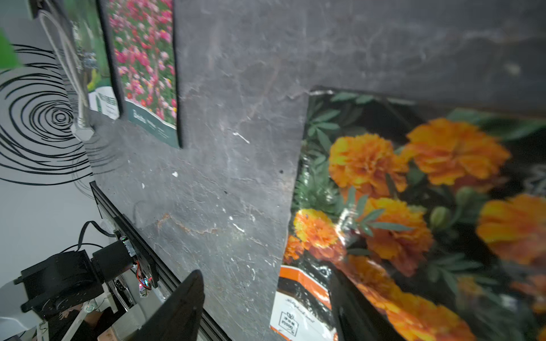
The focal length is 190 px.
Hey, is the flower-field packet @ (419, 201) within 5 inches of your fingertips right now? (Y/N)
Y
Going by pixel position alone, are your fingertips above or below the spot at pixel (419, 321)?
above
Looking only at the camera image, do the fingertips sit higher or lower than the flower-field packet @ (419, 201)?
lower
